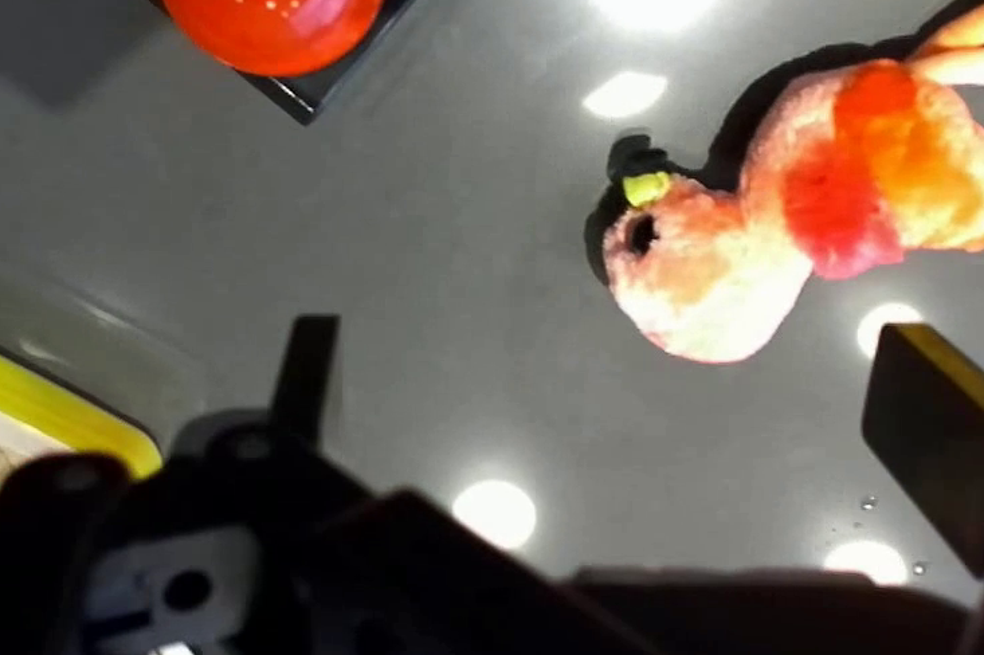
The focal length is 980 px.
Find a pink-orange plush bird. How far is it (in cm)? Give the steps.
Position in the image: (878, 177)
Edges: (804, 77), (905, 252)
Size in pixels = sqrt((905 - 804)**2 + (252 - 77)**2) = 202 px
Real size ~ 8.8 cm
Depth = focal length * real size / size in pixels = 980 * 8.8 / 202 = 42.7 cm
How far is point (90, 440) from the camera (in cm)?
50.1
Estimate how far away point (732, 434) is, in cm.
53.6
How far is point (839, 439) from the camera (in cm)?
53.4
